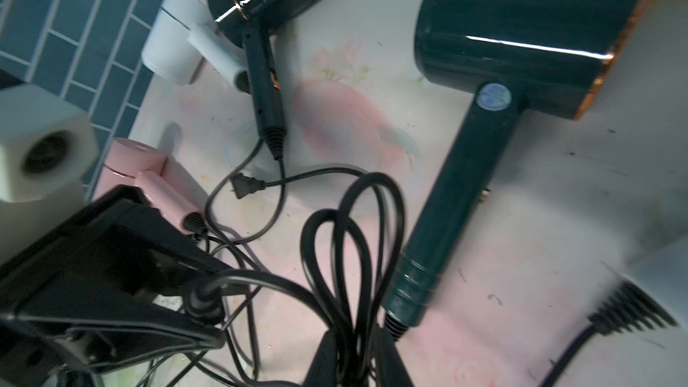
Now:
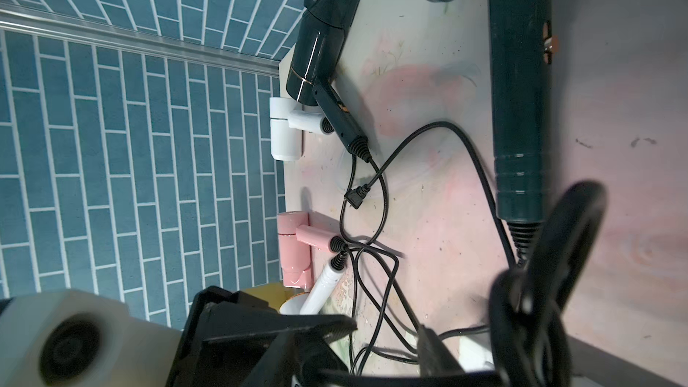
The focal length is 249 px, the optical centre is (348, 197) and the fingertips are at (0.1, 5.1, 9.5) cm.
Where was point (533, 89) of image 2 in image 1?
[457, 223]
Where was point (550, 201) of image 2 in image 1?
[424, 314]
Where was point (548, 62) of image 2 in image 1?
[475, 207]
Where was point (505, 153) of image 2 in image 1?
[412, 257]
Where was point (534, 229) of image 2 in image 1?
[403, 330]
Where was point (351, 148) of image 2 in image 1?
[264, 133]
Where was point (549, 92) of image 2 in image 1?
[464, 231]
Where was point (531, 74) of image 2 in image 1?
[462, 209]
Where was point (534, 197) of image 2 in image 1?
[415, 306]
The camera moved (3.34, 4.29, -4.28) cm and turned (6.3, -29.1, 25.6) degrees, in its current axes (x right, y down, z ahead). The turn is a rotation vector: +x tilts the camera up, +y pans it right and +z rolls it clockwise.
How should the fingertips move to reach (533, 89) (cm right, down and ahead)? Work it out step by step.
In image 1: (457, 223)
Lens distortion: small
Corrected for the turn = (457, 223) rotated by (-6.3, 29.1, -25.6) degrees = (681, 157)
Parallax in x = 681 - 533 = 148 px
Pixels from centre = 681 - 348 = 333 px
Depth = (focal length * move right - pixels from centre * move ahead) / parallax = (249 * 3.34 - 333 * (-4.28)) / 148 = (831.66 - (-1425.24)) / 148 = 2256.9 / 148 = 15.2 cm
Right of the camera ~ 11.3 cm
Down from the camera ~ -6.2 cm
From the fingertips = (right, down, depth) - fingertips = (11.3, -6.2, 15.2) - (0.1, 5.1, 9.5) = (11.2, -11.3, 5.7) cm
If I closed now, would that point be between the fingertips? no
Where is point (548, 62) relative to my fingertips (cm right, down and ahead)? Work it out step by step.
In image 1: (475, 207)
Lens distortion: small
Corrected for the turn = (475, 207) rotated by (-6.3, 29.1, -25.6) degrees = (704, 120)
Parallax in x = 704 - 548 = 156 px
Pixels from centre = 704 - 348 = 356 px
Depth = (focal length * move right - pixels from centre * move ahead) / parallax = (249 * 3.34 - 356 * (-4.28)) / 156 = (831.66 - (-1523.68)) / 156 = 2355.34 / 156 = 15.1 cm
Right of the camera ~ 12.1 cm
Down from the camera ~ -7.7 cm
From the fingertips = (right, down, depth) - fingertips = (12.1, -7.7, 15.1) - (0.1, 5.1, 9.5) = (12.0, -12.8, 5.6) cm
If I closed now, would that point be between the fingertips? no
